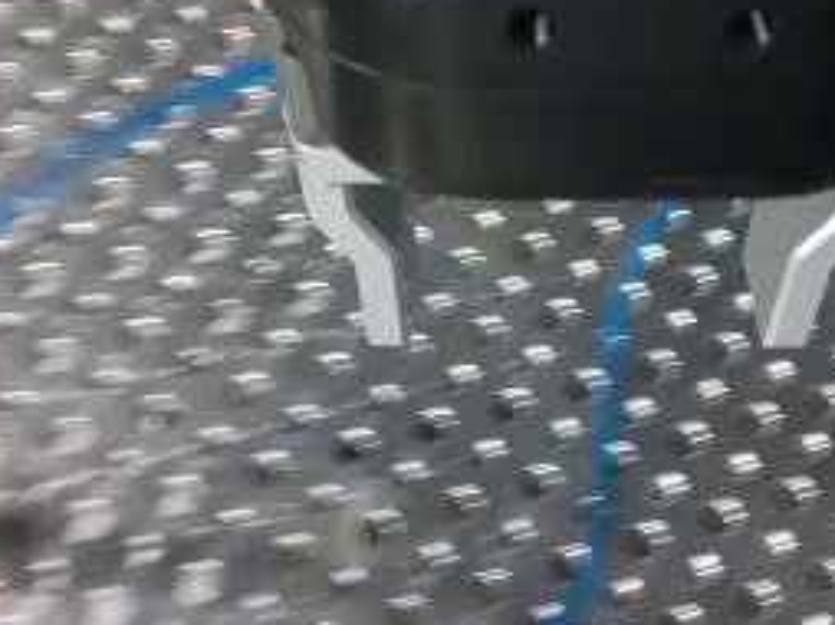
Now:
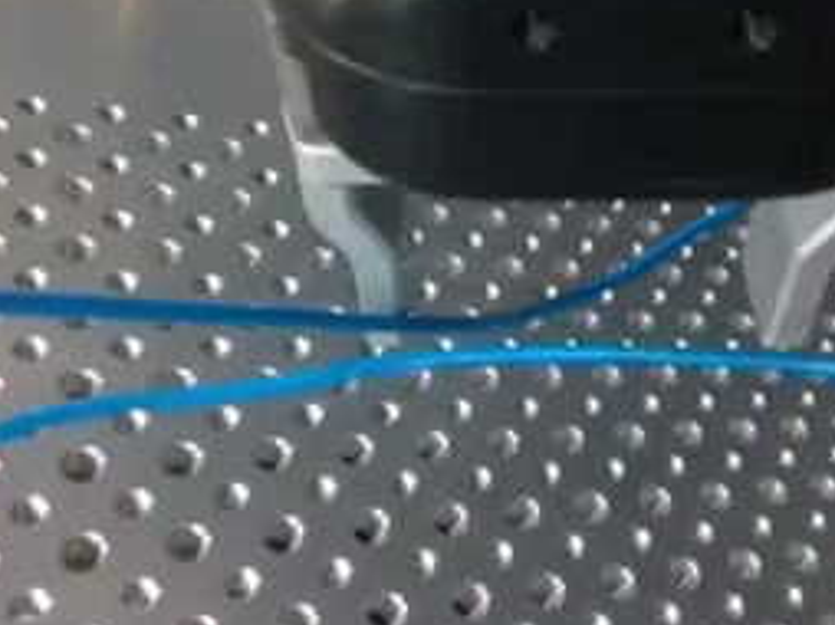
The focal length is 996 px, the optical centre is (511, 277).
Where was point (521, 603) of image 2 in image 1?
out of view
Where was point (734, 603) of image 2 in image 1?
out of view
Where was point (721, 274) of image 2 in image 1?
out of view
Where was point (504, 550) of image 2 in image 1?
out of view
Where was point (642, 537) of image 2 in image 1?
out of view
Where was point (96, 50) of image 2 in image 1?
out of view
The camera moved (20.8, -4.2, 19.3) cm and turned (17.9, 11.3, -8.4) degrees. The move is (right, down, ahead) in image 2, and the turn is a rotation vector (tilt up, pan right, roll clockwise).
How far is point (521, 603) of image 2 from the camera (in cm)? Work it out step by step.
Same point in image 1: out of view, so can't triangulate
Depth by eye ≈ 23.3 cm
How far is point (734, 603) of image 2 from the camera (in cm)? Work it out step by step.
Same point in image 1: out of view, so can't triangulate
Depth by eye ≈ 25.8 cm
